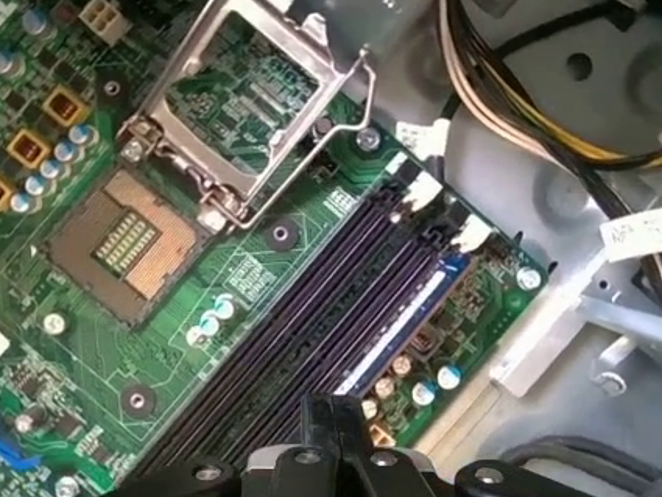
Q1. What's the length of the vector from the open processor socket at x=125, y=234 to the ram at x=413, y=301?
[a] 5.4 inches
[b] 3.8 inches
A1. b

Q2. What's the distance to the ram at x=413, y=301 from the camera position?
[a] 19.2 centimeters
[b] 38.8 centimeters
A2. a

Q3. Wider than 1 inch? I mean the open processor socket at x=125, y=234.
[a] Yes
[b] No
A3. a

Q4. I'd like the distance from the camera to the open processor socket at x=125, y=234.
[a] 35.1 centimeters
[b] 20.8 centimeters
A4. b

